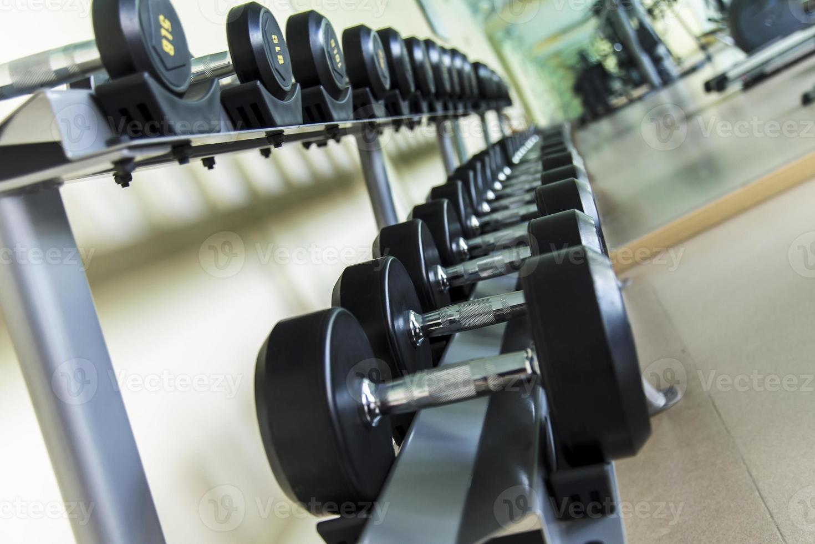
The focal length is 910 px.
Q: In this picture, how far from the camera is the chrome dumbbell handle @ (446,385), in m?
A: 0.735
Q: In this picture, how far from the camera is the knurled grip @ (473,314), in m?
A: 0.887
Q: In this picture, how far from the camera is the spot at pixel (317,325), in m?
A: 0.712
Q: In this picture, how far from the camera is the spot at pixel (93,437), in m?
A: 0.681
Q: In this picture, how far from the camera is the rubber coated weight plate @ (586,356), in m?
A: 0.645
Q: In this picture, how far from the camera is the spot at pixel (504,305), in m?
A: 0.866
